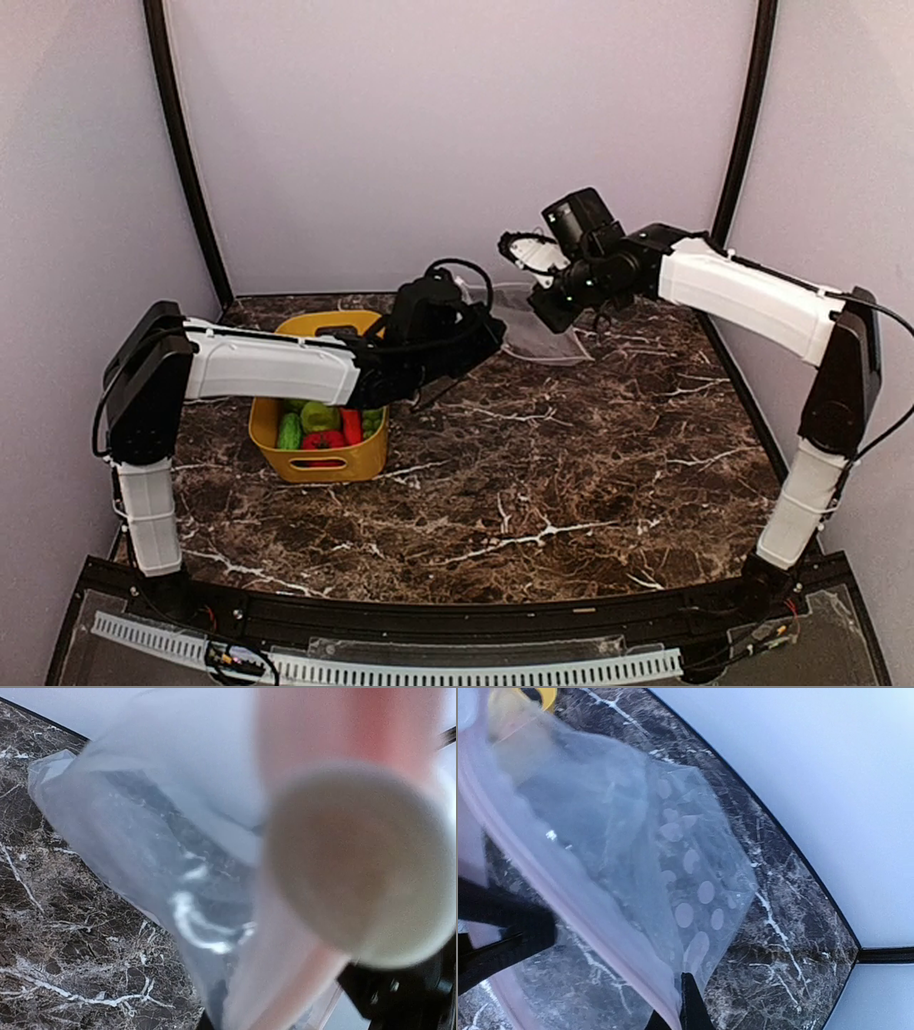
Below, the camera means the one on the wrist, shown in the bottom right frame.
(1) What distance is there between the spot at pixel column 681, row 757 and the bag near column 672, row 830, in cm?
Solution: 14.0 centimetres
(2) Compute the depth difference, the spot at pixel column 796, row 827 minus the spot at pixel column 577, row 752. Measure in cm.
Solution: 10.7 centimetres
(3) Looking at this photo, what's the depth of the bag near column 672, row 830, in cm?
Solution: 35.2 centimetres
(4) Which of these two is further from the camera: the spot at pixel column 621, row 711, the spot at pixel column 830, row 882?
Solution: the spot at pixel column 830, row 882
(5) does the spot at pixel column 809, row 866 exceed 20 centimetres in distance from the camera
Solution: yes
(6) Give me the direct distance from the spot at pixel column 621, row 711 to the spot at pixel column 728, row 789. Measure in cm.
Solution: 23.7 centimetres
